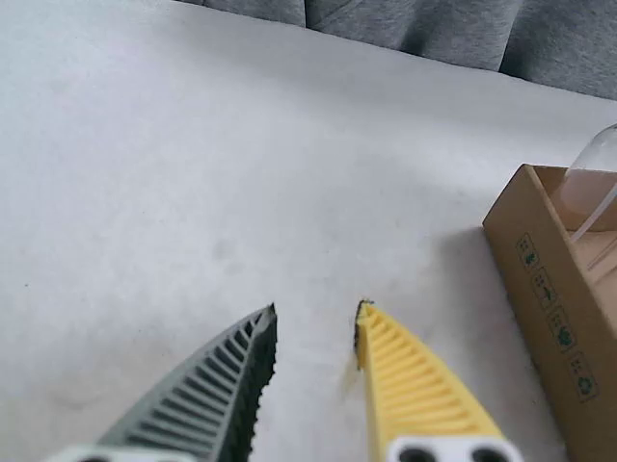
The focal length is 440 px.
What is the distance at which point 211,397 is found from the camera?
9.2 cm

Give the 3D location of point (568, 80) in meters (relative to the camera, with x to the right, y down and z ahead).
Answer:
(0.254, -0.143, 0.418)

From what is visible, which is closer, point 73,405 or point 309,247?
point 73,405

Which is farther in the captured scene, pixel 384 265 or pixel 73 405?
pixel 384 265

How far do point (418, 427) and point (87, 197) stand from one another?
19.1 centimetres

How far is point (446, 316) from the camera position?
223 mm

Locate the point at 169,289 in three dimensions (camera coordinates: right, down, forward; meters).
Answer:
(-0.061, 0.027, 0.201)

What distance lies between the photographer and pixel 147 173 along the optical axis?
0.236 m

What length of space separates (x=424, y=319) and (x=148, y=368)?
0.431 feet

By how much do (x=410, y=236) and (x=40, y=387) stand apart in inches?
7.46

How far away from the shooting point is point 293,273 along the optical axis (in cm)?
22.0

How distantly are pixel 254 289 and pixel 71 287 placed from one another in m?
0.080

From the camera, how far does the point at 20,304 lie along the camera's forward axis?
0.184m

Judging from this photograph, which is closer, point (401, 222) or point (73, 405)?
point (73, 405)

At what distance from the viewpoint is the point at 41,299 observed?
186 millimetres

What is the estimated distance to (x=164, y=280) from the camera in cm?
20.3

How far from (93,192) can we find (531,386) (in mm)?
238

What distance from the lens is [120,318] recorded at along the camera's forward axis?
0.620 feet

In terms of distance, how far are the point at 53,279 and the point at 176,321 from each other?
5.7 cm

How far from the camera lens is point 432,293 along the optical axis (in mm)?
229

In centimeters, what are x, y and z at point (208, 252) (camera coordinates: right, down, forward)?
(-4.6, 1.1, 21.6)
